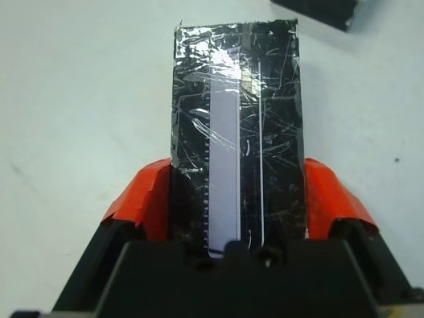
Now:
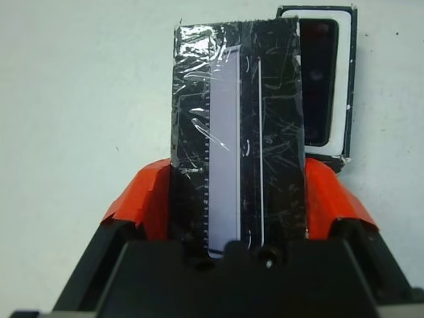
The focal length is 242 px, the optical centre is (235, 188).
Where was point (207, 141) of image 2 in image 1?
moved
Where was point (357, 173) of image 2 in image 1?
[365, 35]
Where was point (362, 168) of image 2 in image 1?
[371, 32]
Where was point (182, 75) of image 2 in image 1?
moved
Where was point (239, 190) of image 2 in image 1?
moved
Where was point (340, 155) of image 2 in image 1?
out of view
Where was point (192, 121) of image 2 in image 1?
moved
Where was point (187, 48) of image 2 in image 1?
moved
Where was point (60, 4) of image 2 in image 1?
out of view
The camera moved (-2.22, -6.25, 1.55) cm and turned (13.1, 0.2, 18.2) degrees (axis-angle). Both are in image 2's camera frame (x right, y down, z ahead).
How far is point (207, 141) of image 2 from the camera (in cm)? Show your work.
Same point in image 1: it moved, so can't triangulate
Estimated depth ≈ 10.8 cm
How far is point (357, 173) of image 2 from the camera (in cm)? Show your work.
Same point in image 1: (365, 35)
Lens distortion: small
Corrected for the turn = (365, 35) rotated by (-13.1, -0.2, -18.2) degrees = (309, 76)
Disparity in y = 76 - 173 = -97 px
Pixels from centre = 76 - 188 = -112 px
Depth = (focal length * move down - pixels from centre * move ahead) / disparity = (242 * (-6.25) - (-112) * 1.55) / (-97) = (-1512.5 - (-173.6)) / (-97) = -1338.9 / (-97) = 13.8 cm
